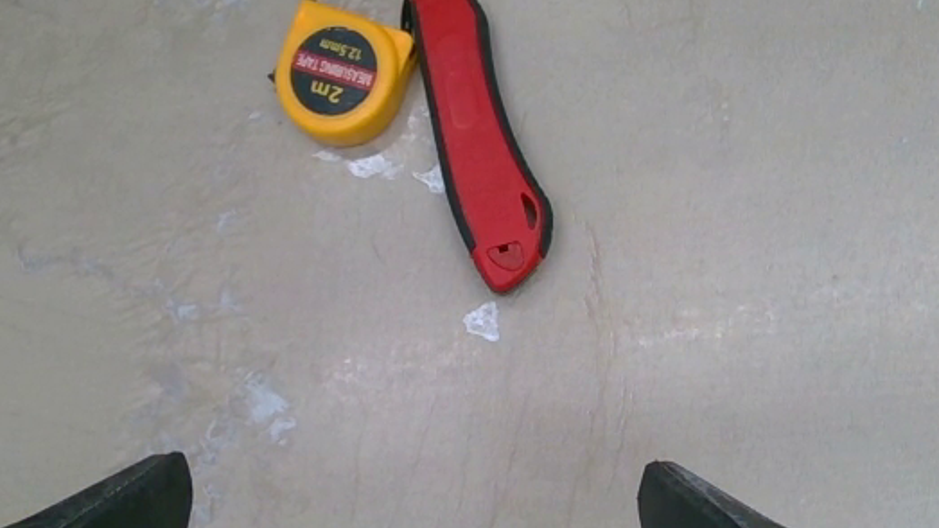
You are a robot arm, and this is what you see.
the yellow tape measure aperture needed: 5.8 cm
